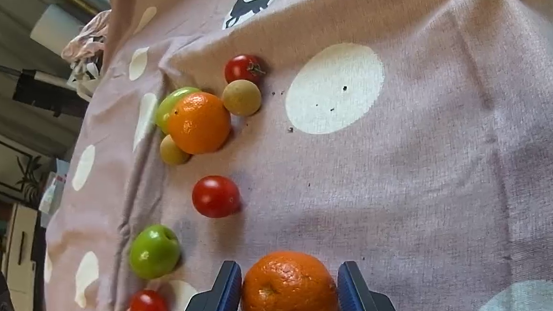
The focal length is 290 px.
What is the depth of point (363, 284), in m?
0.098
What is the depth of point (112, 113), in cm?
33.8
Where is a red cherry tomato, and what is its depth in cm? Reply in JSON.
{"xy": [215, 194], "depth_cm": 16.5}
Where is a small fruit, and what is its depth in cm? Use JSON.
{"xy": [241, 95], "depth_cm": 18.7}
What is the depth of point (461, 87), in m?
0.120
